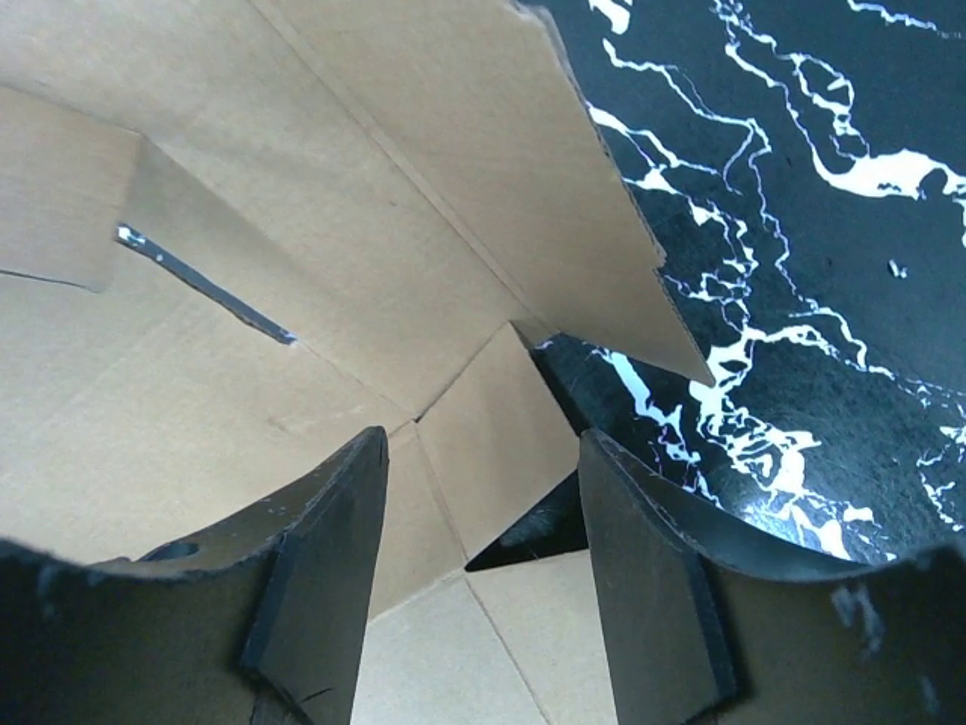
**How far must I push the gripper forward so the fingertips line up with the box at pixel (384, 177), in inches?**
Around 2.2 in forward.

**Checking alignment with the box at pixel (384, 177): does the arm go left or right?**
Left, no doubt.

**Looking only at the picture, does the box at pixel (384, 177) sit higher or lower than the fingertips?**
In the picture, the box at pixel (384, 177) appears higher than the fingertips.

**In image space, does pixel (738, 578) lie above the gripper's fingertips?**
No.

